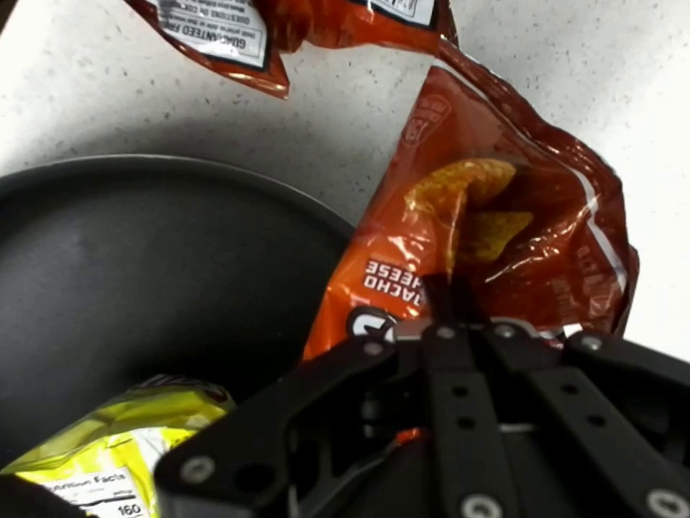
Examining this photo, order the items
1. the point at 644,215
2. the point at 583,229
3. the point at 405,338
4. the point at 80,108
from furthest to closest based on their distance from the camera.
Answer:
the point at 644,215
the point at 80,108
the point at 583,229
the point at 405,338

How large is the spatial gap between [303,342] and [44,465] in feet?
0.474

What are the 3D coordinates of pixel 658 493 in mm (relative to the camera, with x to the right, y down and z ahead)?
(42, 31, 70)

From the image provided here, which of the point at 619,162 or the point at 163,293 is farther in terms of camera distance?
the point at 619,162

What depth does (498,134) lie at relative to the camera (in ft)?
0.523

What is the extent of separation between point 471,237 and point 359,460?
7.7 centimetres

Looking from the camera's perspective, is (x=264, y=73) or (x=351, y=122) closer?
(x=264, y=73)

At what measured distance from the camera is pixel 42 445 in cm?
25.9

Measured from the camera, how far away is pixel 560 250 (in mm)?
154

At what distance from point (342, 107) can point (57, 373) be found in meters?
0.214

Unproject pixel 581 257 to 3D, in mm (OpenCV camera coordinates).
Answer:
(69, -1, 153)

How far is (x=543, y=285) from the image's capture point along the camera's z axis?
157 millimetres

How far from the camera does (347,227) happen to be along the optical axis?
23.7cm

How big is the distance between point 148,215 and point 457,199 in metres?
0.177

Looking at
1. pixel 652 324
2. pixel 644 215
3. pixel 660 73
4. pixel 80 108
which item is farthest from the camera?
pixel 652 324

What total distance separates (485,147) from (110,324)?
227mm

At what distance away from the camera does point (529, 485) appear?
0.269 ft

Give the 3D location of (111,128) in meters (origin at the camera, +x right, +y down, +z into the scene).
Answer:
(-0.112, -0.062, 0.252)

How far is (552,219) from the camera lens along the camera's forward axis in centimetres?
15.4

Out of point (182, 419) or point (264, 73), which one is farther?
point (182, 419)

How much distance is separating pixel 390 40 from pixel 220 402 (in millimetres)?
196

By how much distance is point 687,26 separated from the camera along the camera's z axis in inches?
11.94

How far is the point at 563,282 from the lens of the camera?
155 mm
